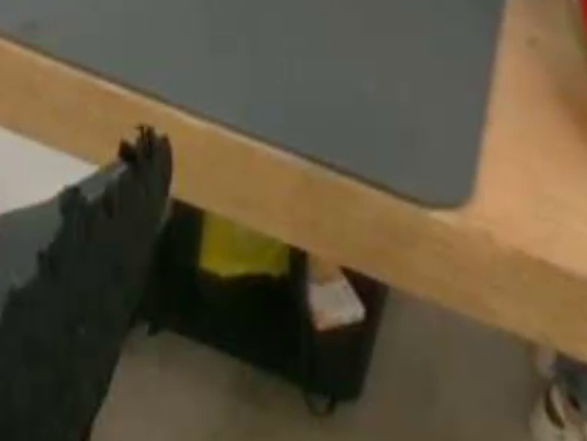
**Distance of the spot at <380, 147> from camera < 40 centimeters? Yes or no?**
Yes

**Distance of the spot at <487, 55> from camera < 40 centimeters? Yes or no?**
Yes

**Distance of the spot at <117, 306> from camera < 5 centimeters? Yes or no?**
No

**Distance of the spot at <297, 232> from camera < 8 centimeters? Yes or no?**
No

